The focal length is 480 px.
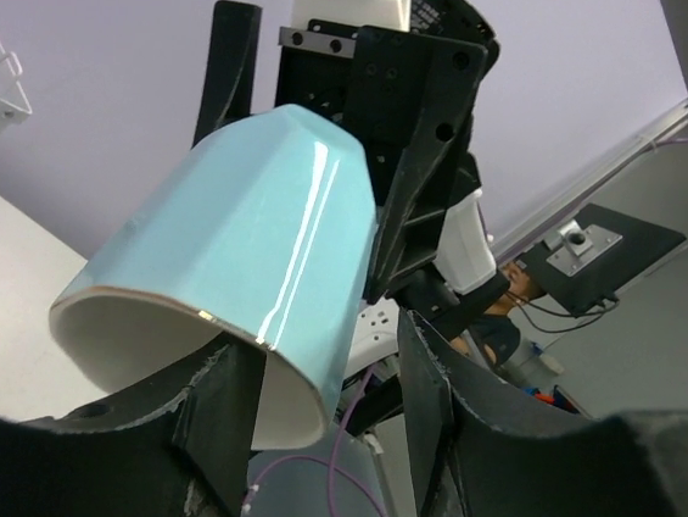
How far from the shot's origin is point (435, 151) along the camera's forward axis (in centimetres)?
20.5

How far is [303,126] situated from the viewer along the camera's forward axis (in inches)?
6.52

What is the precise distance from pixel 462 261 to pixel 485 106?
0.396m

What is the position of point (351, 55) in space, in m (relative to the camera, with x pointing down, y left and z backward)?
(-0.102, -0.004, -0.239)

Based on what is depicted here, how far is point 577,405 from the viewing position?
2.779 metres

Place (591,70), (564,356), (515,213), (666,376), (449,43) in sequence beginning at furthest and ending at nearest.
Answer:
1. (564,356)
2. (666,376)
3. (515,213)
4. (591,70)
5. (449,43)

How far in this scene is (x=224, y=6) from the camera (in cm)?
22.7

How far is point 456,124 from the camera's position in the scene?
0.675 ft

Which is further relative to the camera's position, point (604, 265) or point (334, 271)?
point (604, 265)

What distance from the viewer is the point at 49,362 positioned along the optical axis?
1.804ft

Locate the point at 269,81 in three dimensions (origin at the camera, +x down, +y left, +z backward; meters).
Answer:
(-0.259, 0.109, -0.698)

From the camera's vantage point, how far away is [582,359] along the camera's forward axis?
2.989m

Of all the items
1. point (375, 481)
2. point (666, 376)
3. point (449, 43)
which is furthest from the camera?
point (666, 376)

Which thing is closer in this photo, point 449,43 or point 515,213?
point 449,43

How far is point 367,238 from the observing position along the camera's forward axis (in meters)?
0.165

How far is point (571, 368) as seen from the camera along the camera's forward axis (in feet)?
9.788

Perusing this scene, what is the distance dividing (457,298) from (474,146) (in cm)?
36.3

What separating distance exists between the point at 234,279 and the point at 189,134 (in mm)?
666

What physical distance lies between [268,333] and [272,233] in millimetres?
29

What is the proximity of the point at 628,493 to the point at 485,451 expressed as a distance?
0.115ft

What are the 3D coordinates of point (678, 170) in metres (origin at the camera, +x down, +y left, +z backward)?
(-0.533, -2.023, -2.798)

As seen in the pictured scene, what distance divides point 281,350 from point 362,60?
16.7 centimetres

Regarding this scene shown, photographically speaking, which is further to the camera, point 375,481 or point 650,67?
point 375,481
